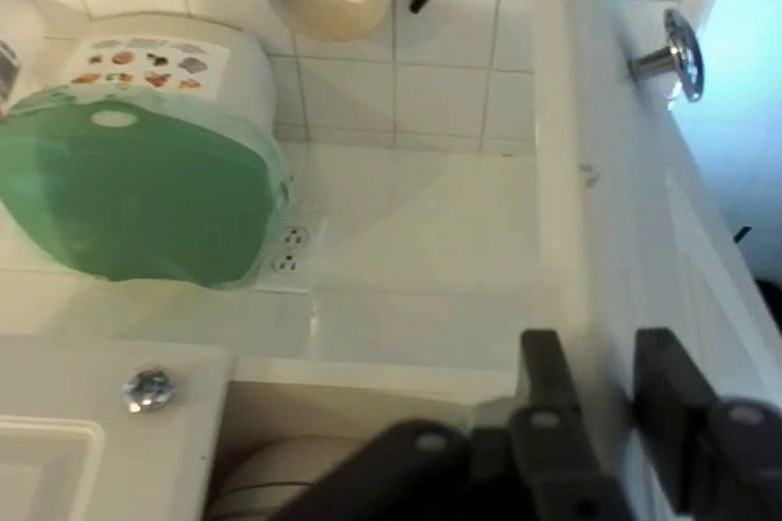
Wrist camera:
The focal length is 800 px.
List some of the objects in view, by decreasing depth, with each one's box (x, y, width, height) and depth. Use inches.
- white electrical outlet: [253, 216, 72, 77]; 37.1 in
- small bowl: [221, 437, 139, 58]; 22.2 in

